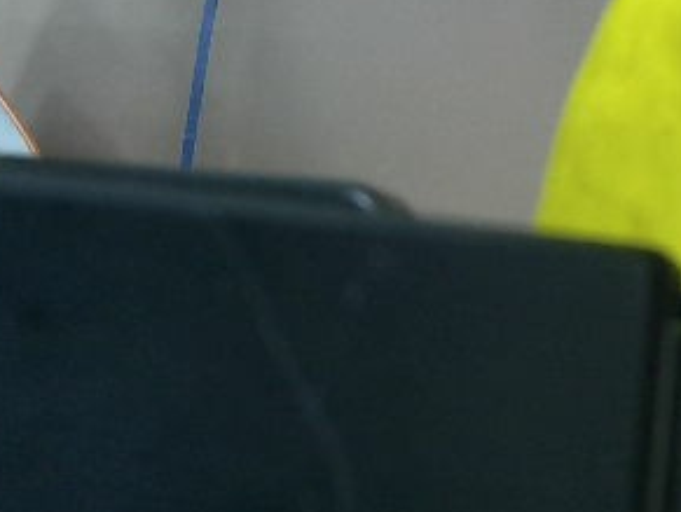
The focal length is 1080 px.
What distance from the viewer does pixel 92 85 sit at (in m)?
0.651

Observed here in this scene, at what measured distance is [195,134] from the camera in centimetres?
57.7

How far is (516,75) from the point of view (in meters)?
0.430

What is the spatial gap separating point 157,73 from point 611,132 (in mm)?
530

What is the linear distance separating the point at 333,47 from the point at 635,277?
0.448 m

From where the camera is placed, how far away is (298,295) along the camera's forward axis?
0.064 m

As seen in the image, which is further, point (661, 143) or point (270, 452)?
point (661, 143)

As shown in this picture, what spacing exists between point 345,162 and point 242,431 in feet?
1.431

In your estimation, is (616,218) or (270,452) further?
(616,218)

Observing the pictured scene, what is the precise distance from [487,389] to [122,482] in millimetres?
22

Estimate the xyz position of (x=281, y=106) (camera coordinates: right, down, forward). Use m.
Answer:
(-0.028, -0.073, 0.530)

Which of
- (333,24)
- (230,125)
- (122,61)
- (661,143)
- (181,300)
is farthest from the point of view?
(122,61)

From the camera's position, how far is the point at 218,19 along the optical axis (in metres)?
0.568

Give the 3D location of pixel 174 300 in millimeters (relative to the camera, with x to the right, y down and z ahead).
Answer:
(-9, 3, 63)

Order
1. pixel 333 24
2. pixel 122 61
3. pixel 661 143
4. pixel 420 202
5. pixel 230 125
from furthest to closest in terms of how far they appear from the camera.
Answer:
pixel 122 61 > pixel 230 125 > pixel 333 24 > pixel 420 202 > pixel 661 143

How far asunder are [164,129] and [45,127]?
0.122 metres

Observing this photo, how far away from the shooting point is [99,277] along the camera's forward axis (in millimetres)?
62

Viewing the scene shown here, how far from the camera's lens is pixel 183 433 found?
0.063m

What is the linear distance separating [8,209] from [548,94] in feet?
1.231

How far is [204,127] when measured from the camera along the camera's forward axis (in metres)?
0.573

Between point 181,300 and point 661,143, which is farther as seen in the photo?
point 661,143

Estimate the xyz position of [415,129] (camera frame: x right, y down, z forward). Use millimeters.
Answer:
(33, -55, 467)

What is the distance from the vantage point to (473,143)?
1.456 ft
